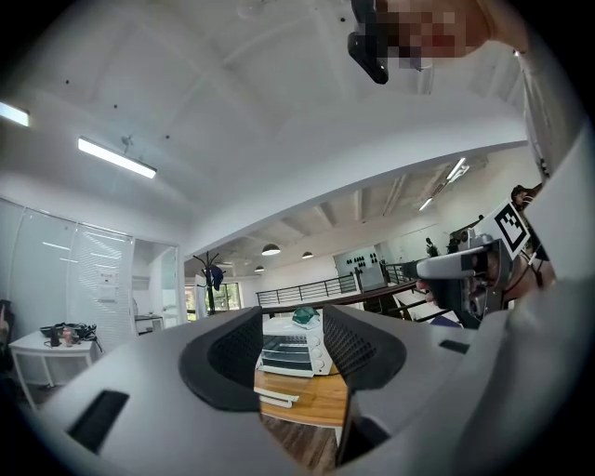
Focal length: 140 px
What's the camera's distance to the spot at x=310, y=143? 1.84 m
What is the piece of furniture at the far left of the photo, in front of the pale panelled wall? It is a white table with several items on top.
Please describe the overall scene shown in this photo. The photo shows a bright indoor space with white walls, a white ceiling with beams and several lights, seen through a wide-angle lens. Two dark textured gripper fingers frame a wooden surface in the lower centre, while a white table with items on it stands at the left. A person is partly visible at the upper right, and another gripper-like device with a black-and-white marker appears at the right.
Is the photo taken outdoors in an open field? No, the photo is taken inside a building.
Find the real distance, not the image one, between the toaster oven at x=293, y=351 and the spot at x=275, y=363. 0.13 m
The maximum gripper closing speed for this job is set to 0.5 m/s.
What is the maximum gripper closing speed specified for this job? The maximum gripper closing speed is 0.5 m/s.
